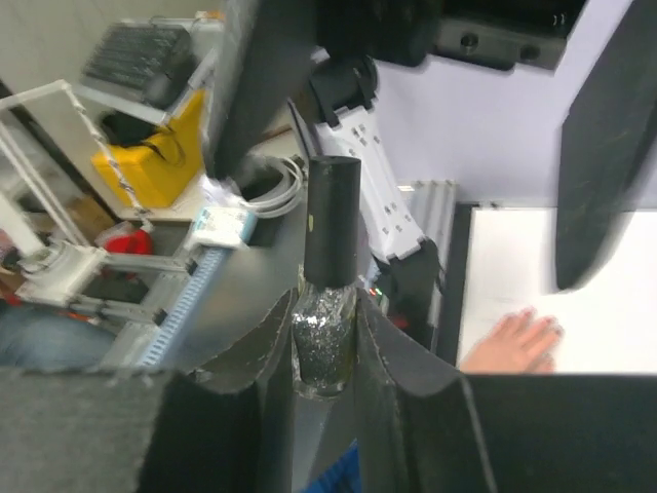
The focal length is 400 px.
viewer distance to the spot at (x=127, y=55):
27.5 in
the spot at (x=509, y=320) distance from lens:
22.5 in
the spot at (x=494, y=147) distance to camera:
29.3 in
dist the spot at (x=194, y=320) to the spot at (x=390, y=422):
29.4 in
